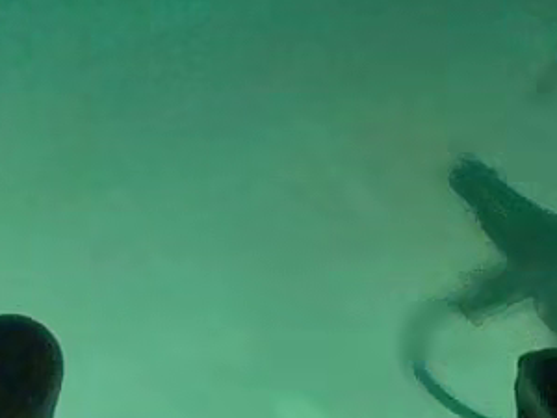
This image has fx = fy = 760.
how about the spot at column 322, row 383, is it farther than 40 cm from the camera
no

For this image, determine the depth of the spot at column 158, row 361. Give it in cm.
approximately 27.5 cm

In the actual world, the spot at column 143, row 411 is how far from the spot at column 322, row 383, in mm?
approximately 67 mm

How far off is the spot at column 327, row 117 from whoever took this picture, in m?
approximately 0.398 m

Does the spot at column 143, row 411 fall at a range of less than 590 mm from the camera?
yes

